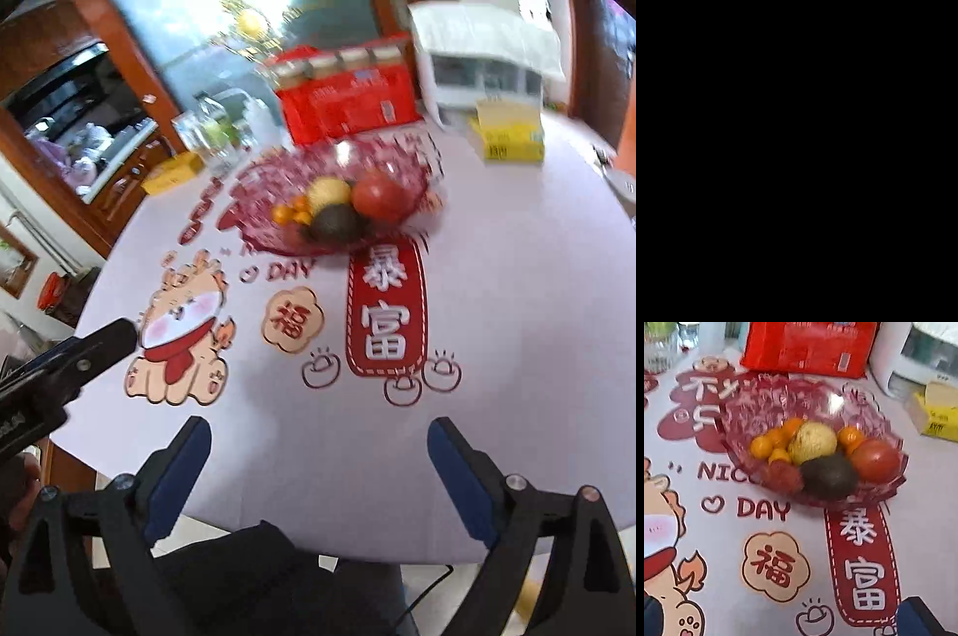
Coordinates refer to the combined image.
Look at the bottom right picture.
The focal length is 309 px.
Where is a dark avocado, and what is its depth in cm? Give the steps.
Pixel: (828, 475)
Opposite edges: (802, 487), (855, 470)
Size in the image = sqrt((855 - 802)^2 + (487 - 470)^2) = 56 px
True size ≈ 6.7 cm
Distance = focal length * true size / size in the image = 309 * 6.7 / 56 = 37.0 cm
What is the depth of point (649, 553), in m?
0.34
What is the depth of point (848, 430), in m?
0.45
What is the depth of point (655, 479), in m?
0.40
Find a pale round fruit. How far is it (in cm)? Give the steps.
Pixel: (812, 442)
Opposite edges: (788, 448), (834, 432)
Size in the image = sqrt((834 - 788)^2 + (448 - 432)^2) = 49 px
True size ≈ 6.7 cm
Distance = focal length * true size / size in the image = 309 * 6.7 / 49 = 42.3 cm
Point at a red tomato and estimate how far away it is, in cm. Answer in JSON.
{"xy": [876, 459], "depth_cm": 36.4}
